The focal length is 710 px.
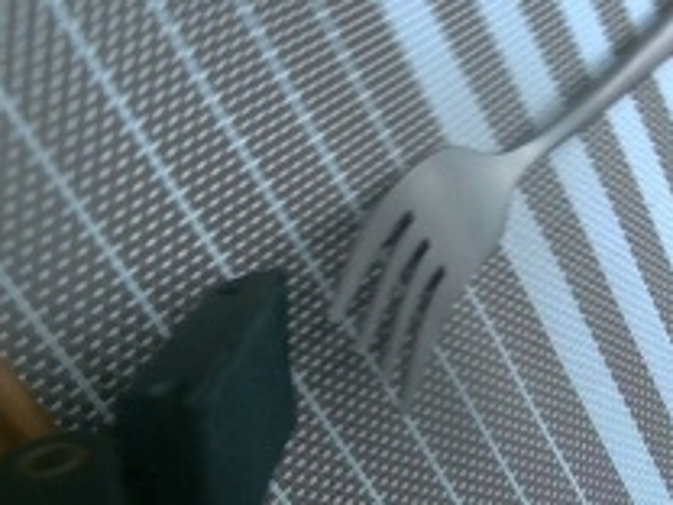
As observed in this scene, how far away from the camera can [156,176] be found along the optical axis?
0.104m

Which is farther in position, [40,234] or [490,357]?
[490,357]

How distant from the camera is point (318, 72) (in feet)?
0.388

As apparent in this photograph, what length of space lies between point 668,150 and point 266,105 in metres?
0.106

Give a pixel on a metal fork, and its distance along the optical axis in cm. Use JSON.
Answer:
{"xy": [525, 160], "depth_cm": 13.8}

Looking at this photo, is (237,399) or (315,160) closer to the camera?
(237,399)

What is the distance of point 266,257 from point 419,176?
0.033m

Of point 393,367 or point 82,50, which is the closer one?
point 82,50

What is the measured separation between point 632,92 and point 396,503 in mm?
109

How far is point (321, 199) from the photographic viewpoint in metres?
0.117

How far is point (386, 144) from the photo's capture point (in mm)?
124

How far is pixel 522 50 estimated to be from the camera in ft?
0.466

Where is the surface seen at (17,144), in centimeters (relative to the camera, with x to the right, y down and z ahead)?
(-4.0, -1.4, 9.6)

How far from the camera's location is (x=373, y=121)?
0.404 feet

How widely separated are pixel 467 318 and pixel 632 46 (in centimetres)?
8.1

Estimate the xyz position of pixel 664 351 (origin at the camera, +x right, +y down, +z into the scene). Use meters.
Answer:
(0.080, 0.024, 0.161)

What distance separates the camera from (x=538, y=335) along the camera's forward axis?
0.461 feet

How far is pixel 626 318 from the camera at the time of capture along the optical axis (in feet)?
0.507
